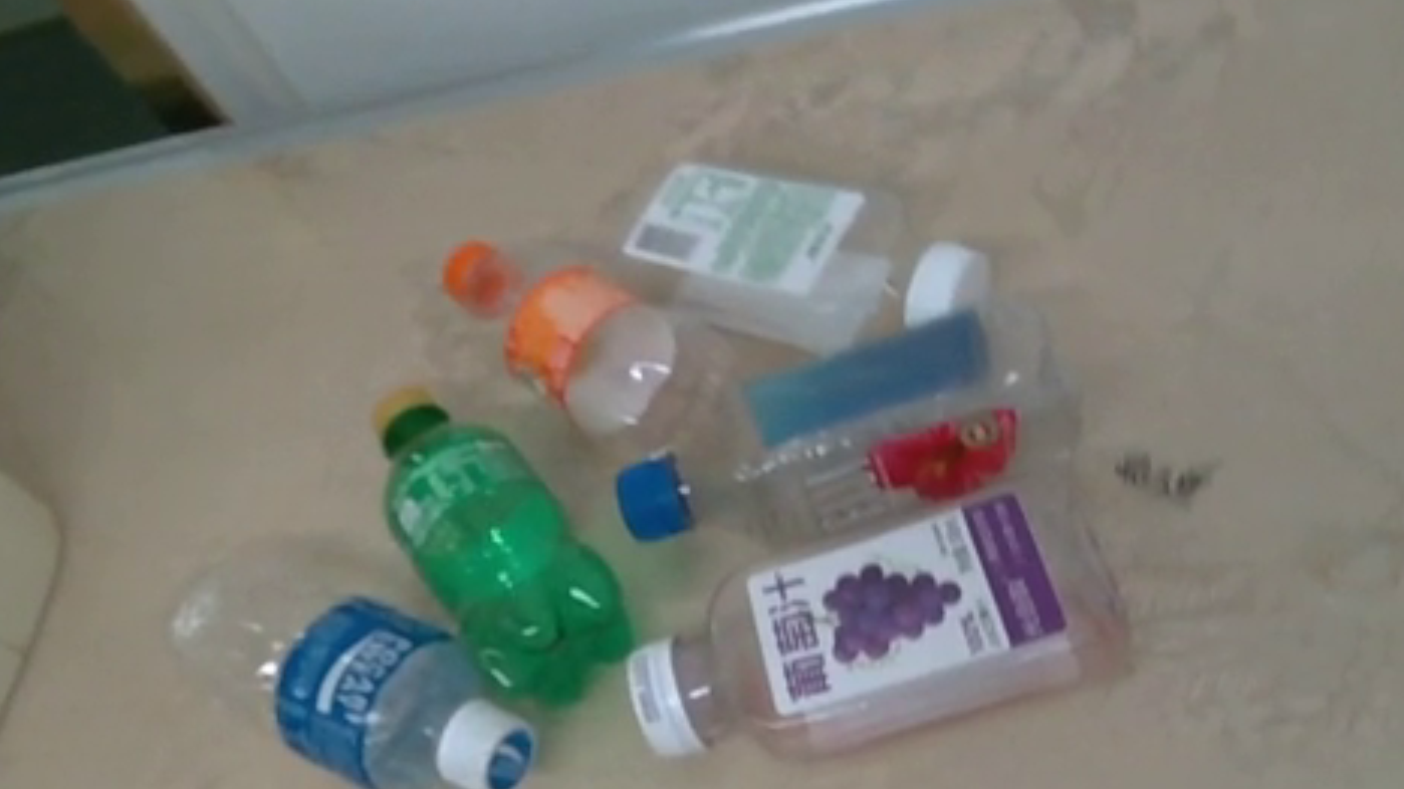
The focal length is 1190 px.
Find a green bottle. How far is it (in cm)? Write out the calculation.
Position in the image: (531, 597)
Edge pixels: (429, 583), (556, 497)
Apparent size = sqrt((556 - 429)^2 + (583 - 497)^2) = 153 px
Real size ≈ 5.7 cm
Depth = focal length * real size / apparent size = 1190 * 5.7 / 153 = 44.3 cm
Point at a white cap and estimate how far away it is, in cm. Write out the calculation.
Position in the image: (483, 754)
Edge pixels: (443, 729), (526, 771)
Apparent size = sqrt((526 - 443)^2 + (771 - 729)^2) = 93 px
Real size ≈ 3.4 cm
Depth = focal length * real size / apparent size = 1190 * 3.4 / 93 = 43.5 cm
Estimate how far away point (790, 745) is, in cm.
38.7
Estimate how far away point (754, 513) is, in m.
0.423
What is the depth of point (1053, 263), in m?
0.471
